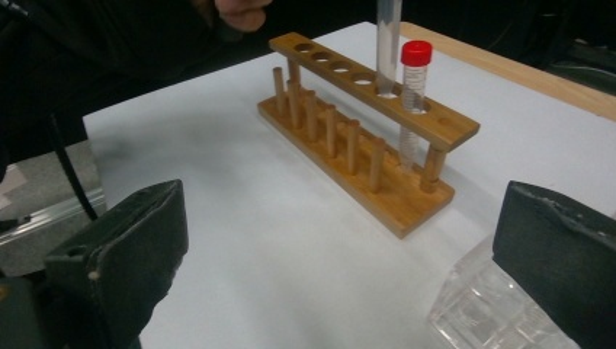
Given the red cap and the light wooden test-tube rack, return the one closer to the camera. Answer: The red cap.
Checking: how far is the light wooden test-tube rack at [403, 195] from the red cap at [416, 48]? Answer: ~12.1 cm.
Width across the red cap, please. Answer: ~1.8 cm.
